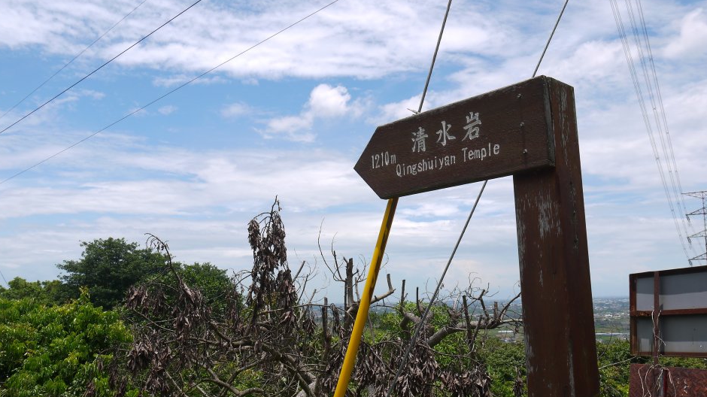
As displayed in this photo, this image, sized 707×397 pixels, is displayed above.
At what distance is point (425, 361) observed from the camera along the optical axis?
13.4ft

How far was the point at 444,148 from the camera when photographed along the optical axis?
2163 millimetres

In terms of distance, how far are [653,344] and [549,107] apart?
4.34 ft

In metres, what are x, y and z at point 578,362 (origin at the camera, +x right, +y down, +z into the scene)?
(0.66, 0.48, 1.75)

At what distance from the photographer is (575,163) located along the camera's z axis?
1.91 m

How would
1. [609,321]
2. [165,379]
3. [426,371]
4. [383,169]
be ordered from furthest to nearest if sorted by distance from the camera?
[609,321], [165,379], [426,371], [383,169]

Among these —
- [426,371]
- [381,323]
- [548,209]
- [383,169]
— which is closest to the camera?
[548,209]

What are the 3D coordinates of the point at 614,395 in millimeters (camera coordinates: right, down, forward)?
(2182, 1641, 4970)

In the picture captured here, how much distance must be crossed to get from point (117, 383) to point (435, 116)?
13.5 ft

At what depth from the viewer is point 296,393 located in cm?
588

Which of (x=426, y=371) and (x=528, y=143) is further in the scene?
(x=426, y=371)

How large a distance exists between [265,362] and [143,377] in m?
1.19

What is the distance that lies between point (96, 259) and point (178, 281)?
1049 inches

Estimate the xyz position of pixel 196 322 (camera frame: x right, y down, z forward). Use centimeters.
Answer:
(-134, 106, 507)

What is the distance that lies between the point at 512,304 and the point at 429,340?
1.11 metres

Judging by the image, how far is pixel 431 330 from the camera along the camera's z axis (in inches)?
235

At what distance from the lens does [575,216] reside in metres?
1.86

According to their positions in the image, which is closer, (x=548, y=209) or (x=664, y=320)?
(x=548, y=209)

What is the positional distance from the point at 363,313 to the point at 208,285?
17.4 meters

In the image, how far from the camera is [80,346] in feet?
27.2

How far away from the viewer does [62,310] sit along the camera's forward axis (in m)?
8.75

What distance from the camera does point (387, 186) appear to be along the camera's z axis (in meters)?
2.37

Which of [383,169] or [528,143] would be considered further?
[383,169]
